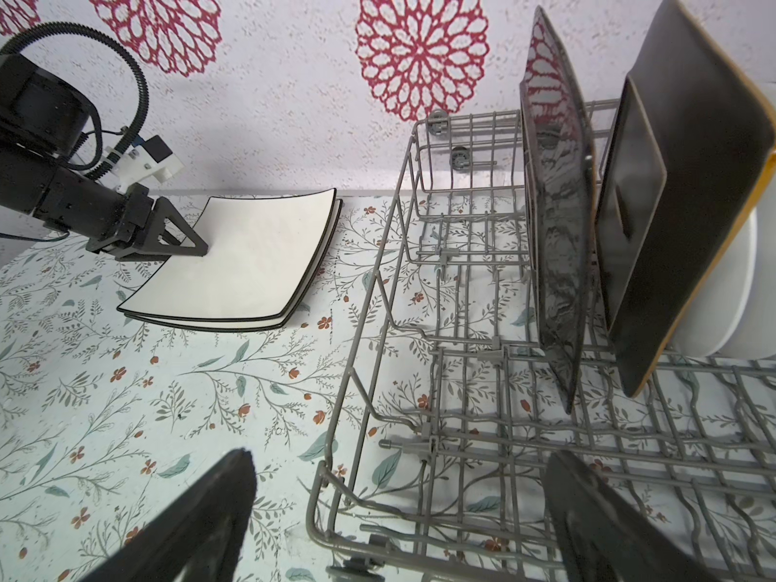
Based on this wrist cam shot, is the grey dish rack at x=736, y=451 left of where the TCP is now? no
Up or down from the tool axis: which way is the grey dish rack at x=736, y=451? You'd move down.
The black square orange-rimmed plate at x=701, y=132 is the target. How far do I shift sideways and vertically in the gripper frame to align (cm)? You'd move 14.2 cm right and 7.8 cm up.
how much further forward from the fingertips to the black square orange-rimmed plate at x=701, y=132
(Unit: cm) I'd say 10.2 cm.
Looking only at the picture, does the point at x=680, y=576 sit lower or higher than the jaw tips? In the picture, the point at x=680, y=576 appears lower than the jaw tips.
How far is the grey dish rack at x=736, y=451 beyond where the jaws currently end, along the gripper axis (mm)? Looks like 91 mm.
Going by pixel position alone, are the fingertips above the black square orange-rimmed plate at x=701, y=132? No.
